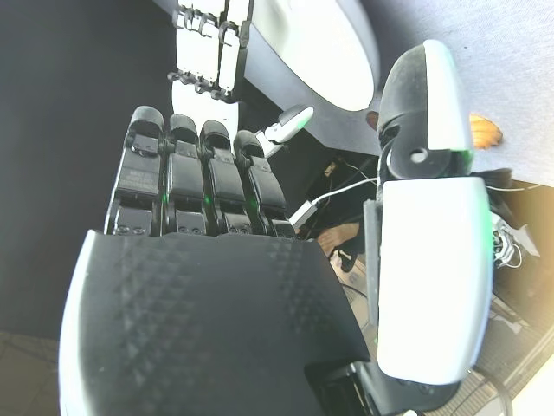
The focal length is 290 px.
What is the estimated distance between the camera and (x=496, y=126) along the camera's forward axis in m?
0.246

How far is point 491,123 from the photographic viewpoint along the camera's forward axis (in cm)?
24.6
